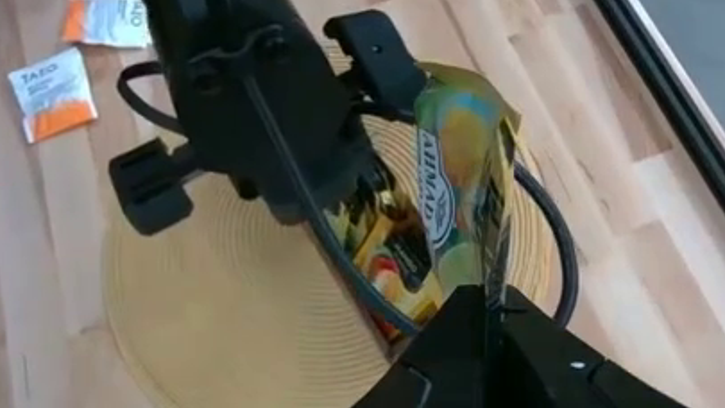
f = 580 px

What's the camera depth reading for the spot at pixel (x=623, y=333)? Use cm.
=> 42.8
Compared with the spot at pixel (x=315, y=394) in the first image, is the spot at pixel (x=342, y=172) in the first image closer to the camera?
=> yes
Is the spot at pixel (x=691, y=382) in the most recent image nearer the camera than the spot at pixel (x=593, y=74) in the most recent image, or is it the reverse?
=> spot at pixel (x=691, y=382) in the most recent image
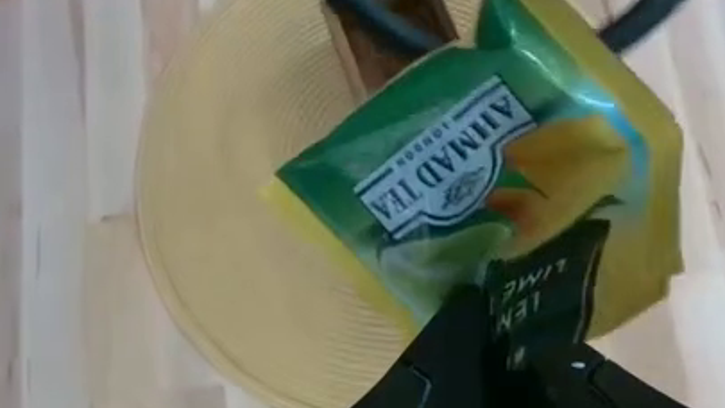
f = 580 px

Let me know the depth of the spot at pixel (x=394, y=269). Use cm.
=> 11.8
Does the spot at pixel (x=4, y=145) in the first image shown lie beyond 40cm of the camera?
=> yes
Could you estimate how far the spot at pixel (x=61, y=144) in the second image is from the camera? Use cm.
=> 45.1
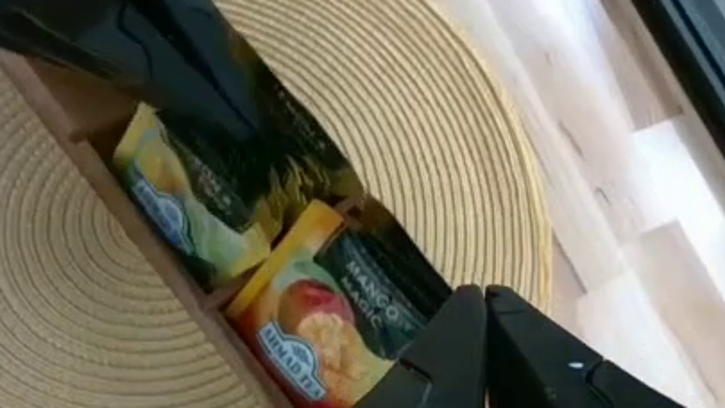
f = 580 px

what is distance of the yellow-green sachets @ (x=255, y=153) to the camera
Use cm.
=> 19.8
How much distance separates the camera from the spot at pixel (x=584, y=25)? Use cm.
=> 34.0
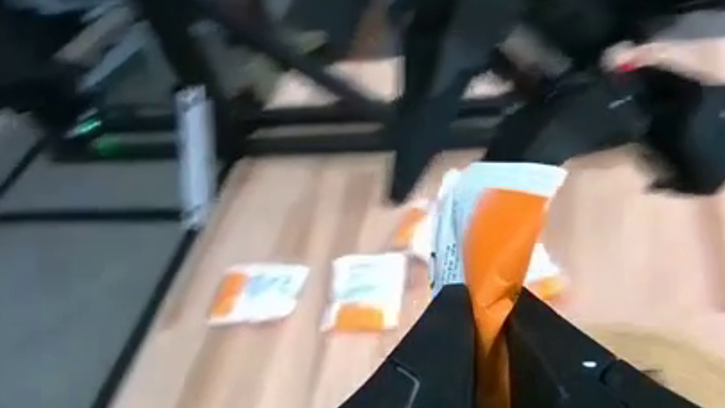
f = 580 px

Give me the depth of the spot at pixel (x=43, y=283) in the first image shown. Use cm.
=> 50.8
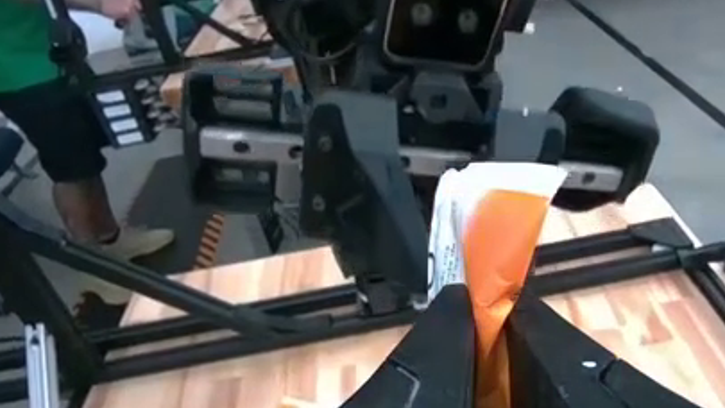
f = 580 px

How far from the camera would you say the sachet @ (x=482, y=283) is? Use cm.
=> 9.6
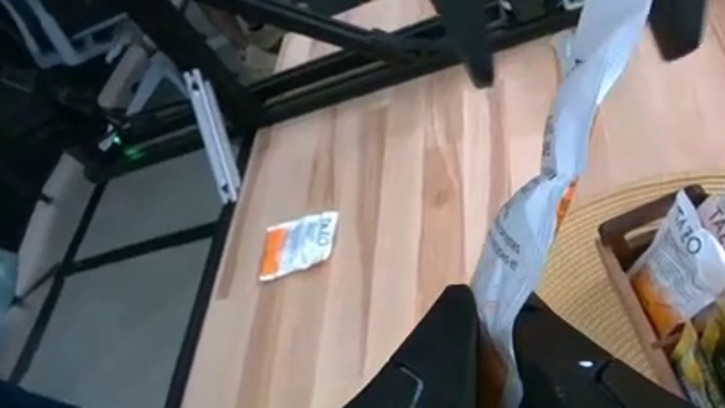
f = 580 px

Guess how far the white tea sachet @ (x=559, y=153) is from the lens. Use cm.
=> 9.1
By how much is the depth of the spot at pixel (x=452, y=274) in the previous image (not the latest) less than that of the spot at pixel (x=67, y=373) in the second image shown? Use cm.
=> 30.6
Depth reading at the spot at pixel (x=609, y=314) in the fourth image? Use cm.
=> 46.2
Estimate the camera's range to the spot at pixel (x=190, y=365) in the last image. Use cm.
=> 56.9
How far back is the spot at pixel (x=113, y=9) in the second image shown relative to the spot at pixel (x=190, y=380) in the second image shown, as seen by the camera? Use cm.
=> 7.1
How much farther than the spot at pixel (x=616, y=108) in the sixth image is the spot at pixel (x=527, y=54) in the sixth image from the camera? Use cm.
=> 10.0
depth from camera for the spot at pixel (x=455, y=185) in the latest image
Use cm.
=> 53.3
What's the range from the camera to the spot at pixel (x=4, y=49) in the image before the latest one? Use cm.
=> 177.7
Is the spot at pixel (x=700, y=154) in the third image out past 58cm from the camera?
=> no
